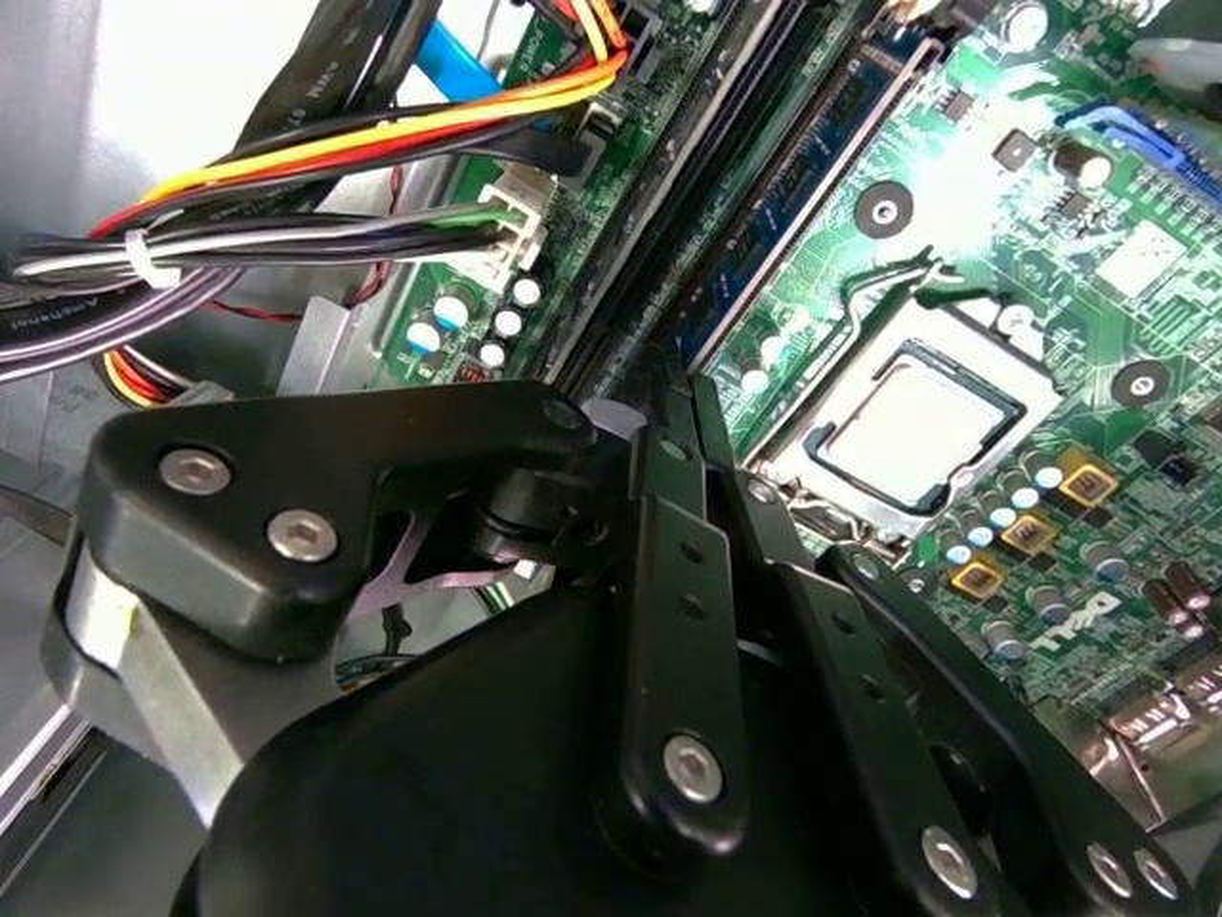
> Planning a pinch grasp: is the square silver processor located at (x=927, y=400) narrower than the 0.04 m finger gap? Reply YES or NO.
NO.
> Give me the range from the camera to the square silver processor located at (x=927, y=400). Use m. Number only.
0.173
